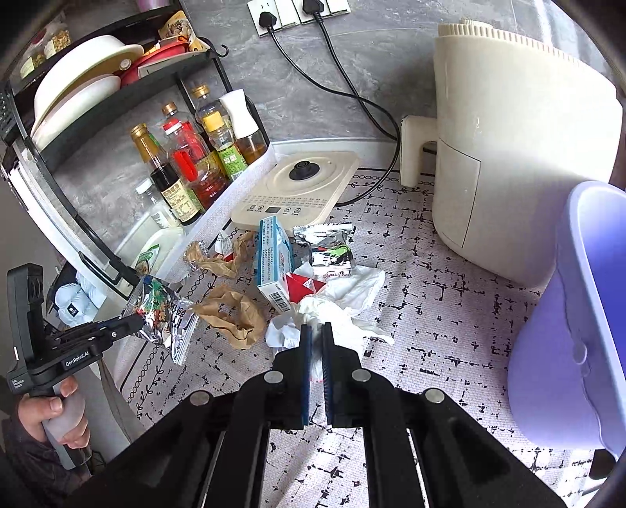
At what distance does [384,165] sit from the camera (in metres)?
0.403

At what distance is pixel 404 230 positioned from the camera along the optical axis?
302mm

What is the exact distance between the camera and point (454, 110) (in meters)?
0.143

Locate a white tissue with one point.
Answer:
(344, 301)

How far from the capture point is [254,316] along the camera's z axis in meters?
0.249

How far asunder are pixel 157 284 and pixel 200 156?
0.904 feet

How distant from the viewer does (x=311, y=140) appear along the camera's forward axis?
450 millimetres

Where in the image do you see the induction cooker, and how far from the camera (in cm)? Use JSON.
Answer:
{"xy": [297, 188], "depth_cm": 38.2}

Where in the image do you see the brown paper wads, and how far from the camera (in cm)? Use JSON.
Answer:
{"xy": [235, 313], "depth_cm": 24.8}

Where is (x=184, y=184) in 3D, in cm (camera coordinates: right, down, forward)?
(-25.1, -16.4, 40.1)

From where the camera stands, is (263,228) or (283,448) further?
(263,228)

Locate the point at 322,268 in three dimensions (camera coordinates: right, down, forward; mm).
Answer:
(10, 0, 252)

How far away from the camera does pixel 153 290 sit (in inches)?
8.17

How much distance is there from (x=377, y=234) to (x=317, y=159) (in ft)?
0.728

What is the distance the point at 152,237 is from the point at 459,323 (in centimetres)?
58.4

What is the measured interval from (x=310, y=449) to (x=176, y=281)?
0.326m

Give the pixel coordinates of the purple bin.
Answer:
(567,352)

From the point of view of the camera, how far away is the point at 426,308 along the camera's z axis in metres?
0.231

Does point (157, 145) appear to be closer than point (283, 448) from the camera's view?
No

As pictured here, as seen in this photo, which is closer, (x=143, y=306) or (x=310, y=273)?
(x=143, y=306)

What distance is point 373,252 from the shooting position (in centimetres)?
29.5

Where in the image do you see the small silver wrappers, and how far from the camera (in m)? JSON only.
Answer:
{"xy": [329, 250], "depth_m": 0.255}
